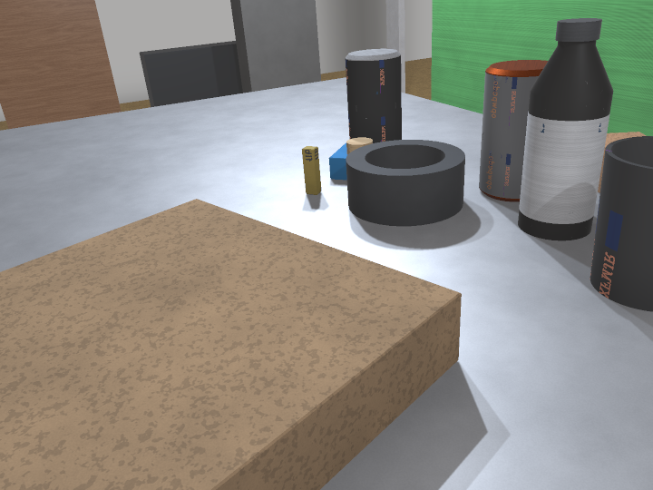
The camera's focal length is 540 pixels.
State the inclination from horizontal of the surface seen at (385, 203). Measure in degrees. 90
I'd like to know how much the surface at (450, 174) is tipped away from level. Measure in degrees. 90
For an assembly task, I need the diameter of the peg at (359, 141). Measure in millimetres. 30
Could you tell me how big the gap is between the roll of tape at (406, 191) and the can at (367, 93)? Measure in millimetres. 89
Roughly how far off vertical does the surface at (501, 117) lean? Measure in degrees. 0
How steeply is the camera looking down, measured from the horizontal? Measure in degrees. 26
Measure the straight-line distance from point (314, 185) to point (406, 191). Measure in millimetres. 128
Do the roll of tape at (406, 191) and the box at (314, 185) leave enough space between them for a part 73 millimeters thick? No
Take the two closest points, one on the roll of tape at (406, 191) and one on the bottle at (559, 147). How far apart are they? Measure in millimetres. 54
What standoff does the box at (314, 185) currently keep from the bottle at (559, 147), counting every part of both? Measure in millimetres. 205
